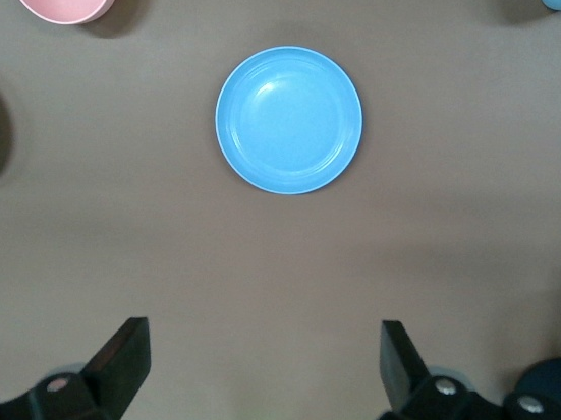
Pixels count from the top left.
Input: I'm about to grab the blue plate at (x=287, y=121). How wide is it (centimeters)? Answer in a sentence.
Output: The width across the blue plate at (x=287, y=121) works out to 20.2 cm.
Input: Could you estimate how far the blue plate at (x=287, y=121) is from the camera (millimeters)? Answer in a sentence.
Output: The blue plate at (x=287, y=121) appears at a camera distance of 551 mm.
